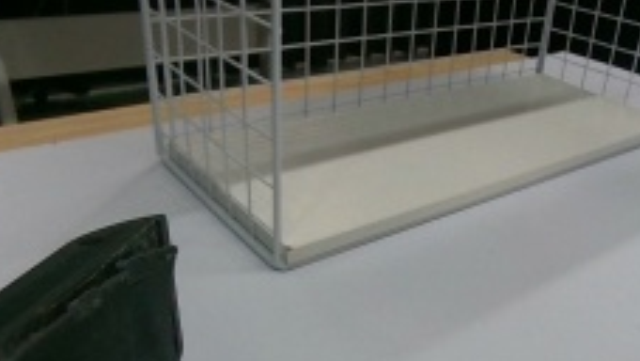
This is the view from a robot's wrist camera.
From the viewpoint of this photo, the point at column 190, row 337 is 0.282 meters away.
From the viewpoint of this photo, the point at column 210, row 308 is 0.299 meters away.
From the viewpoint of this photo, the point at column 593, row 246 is 0.351 meters away.
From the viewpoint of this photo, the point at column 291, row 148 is 0.431 meters away.
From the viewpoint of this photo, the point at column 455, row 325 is 0.288 meters away.
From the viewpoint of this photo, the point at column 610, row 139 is 0.471 meters away.
